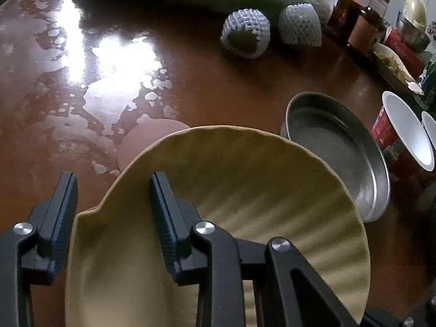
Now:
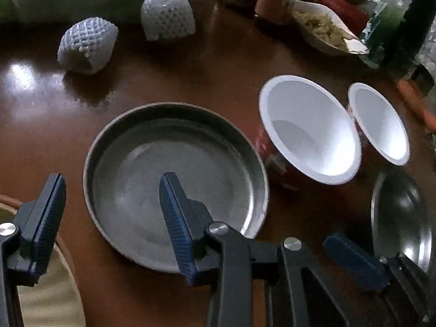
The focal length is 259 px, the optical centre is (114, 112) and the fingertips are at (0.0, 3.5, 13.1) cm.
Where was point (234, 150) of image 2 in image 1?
[359, 142]
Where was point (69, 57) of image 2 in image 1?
[235, 37]
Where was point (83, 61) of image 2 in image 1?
[250, 43]
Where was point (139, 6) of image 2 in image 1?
[278, 12]
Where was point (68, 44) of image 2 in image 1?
[241, 24]
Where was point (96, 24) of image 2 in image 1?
[259, 15]
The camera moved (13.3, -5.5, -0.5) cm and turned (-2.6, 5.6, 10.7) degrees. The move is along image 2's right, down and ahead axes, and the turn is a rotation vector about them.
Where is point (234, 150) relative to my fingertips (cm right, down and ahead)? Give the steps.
Same point in image 1: (359, 142)
Lens distortion: too large to triangulate
Estimated depth ~ 20.4 cm
Right of the camera ~ 10.3 cm
Down from the camera ~ 3.2 cm
From the fingertips = (right, down, depth) - fingertips = (10.3, 3.2, 20.4) - (0.0, 3.5, 13.1) = (10.3, -0.3, 7.3) cm
Would closing now pinch that exact spot? no
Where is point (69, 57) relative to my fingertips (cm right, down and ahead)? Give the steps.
Same point in image 1: (235, 37)
Lens distortion: too large to triangulate
Estimated depth ~ 25.2 cm
Right of the camera ~ -4.5 cm
Down from the camera ~ -5.5 cm
From the fingertips = (right, down, depth) - fingertips = (-4.5, -5.5, 25.2) - (0.0, 3.5, 13.1) = (-4.5, -9.0, 12.1) cm
Would closing now pinch that exact spot? no
